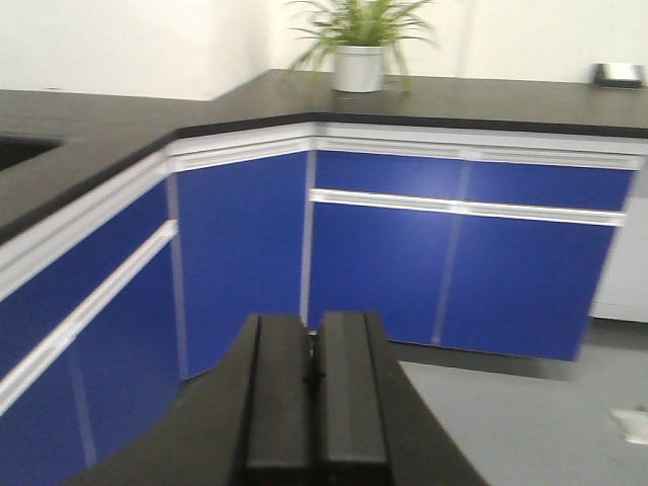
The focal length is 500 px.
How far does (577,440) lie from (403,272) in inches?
24.05

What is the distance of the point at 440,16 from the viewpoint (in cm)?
182.9

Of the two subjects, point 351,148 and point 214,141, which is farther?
point 351,148

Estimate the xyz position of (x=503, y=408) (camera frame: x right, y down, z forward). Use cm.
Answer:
(53.2, 51.8, 139.8)

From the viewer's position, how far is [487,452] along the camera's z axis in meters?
1.253

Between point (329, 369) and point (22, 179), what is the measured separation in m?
0.803

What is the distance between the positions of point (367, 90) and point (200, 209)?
65.4cm

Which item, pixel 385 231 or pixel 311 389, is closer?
pixel 311 389

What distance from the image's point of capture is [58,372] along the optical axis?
0.731m

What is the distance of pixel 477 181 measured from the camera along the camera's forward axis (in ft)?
4.211

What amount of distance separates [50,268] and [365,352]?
2.315 feet

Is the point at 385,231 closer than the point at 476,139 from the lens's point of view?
No

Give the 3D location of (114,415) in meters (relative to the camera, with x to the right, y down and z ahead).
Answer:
(-0.353, 0.347, 0.903)

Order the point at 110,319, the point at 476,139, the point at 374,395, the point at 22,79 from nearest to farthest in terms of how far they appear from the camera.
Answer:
the point at 374,395
the point at 110,319
the point at 476,139
the point at 22,79

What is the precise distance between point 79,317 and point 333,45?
3.434 ft

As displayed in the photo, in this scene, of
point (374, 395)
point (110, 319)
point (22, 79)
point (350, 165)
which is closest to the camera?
point (374, 395)

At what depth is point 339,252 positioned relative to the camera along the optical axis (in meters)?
1.429

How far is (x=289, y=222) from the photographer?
4.428ft

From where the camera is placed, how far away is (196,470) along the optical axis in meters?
0.066

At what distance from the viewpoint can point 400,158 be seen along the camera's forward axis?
4.231 feet

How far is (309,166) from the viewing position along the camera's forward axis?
1324 mm

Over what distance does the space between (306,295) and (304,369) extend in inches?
55.84

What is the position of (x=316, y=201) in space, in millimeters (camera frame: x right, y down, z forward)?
(12, -56, 1374)
